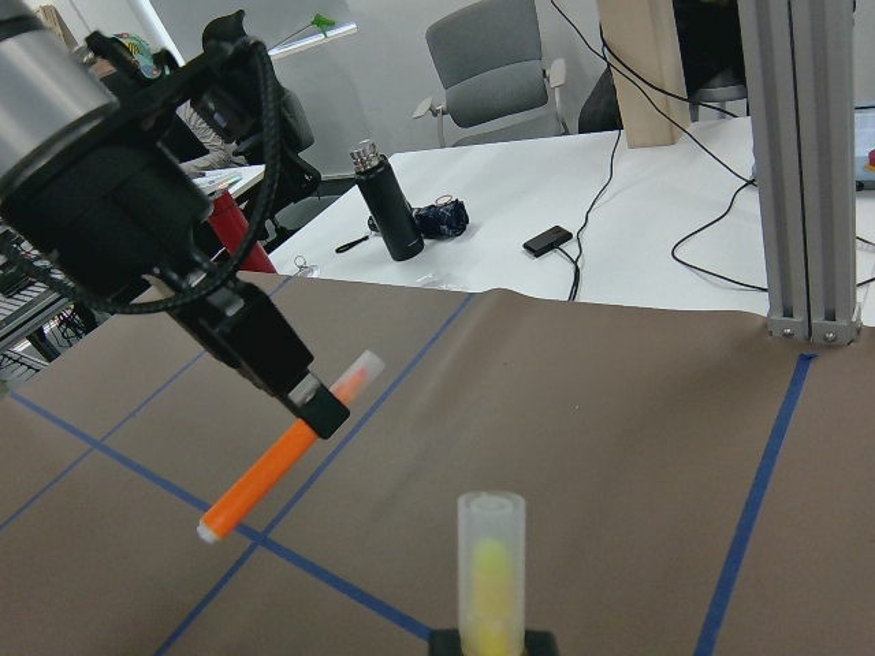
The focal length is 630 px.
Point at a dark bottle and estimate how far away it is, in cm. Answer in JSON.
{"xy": [375, 176], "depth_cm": 112.4}
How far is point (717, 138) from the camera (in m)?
1.144
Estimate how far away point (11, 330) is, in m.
1.608
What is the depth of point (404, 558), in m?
0.537
